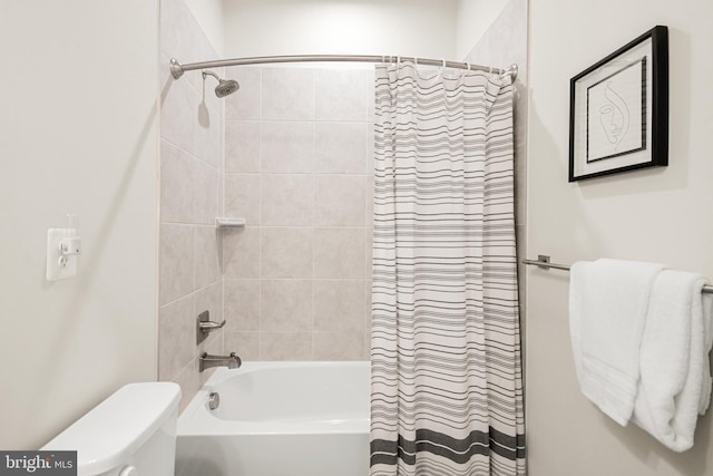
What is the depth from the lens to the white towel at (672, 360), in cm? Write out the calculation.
Edge pixels: (685, 271), (667, 447)
Real size across the line of sight ≈ 34.6 cm
Size in the image = sqrt((685 - 667)^2 + (447 - 271)^2) = 177 px
Focal length ≈ 330 px
Distance = focal length * real size / size in the image = 330 * 34.6 / 177 = 64.5 cm
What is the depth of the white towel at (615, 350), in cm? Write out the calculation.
Edge pixels: (651, 263), (617, 423)
Real size across the line of sight ≈ 39.0 cm
Size in the image = sqrt((651 - 617)^2 + (423 - 263)^2) = 164 px
Distance = focal length * real size / size in the image = 330 * 39.0 / 164 = 78.5 cm
